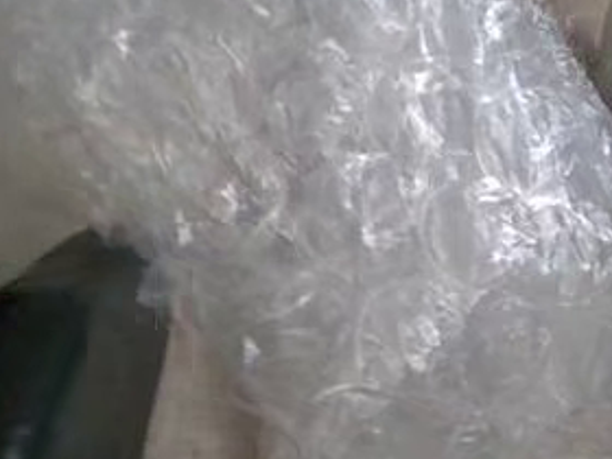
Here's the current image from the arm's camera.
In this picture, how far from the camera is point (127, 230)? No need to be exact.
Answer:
9 cm
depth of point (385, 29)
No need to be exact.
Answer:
10 cm
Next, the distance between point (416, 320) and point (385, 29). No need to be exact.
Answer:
3 cm
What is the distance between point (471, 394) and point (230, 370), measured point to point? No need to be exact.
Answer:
3 cm
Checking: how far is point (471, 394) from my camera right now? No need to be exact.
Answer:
10 cm
